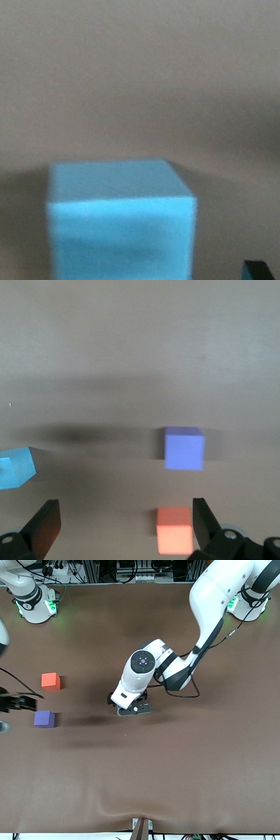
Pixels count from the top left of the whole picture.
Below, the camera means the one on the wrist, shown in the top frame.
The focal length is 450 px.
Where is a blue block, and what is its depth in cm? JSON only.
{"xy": [120, 245], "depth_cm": 18.3}
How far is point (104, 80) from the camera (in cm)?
22.9
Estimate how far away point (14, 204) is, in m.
0.233
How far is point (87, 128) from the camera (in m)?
0.232
